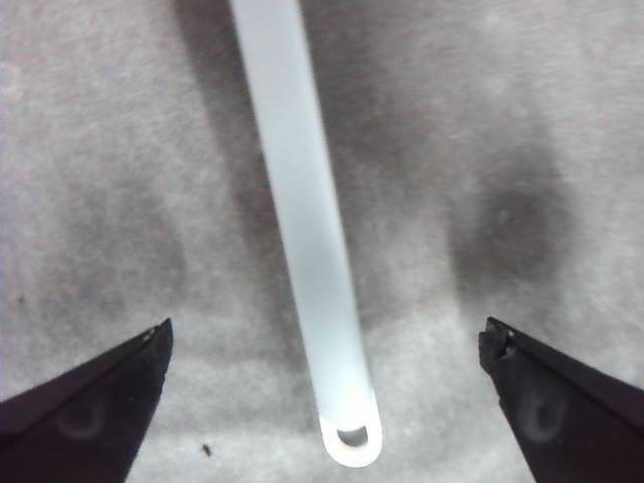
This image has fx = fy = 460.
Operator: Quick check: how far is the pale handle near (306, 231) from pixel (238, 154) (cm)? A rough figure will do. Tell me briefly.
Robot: The straight-line distance between the pale handle near (306, 231) and pixel (238, 154) is 4 cm.
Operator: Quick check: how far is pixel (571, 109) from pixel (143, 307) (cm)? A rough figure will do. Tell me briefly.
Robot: The straight-line distance between pixel (571, 109) and pixel (143, 307) is 16 cm.
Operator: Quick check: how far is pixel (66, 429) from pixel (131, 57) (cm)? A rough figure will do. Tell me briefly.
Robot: The straight-line distance between pixel (66, 429) and pixel (131, 57) is 12 cm.
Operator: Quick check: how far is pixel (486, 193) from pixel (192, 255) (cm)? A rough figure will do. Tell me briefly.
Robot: The straight-line distance between pixel (486, 193) and pixel (192, 255) is 10 cm.
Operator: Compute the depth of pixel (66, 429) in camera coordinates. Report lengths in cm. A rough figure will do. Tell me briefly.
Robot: Along the camera's viewing axis, pixel (66, 429) is 9 cm out.
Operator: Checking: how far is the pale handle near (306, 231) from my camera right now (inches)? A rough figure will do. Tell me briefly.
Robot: Seen from the camera, the pale handle near (306, 231) lies at a depth of 6 in.
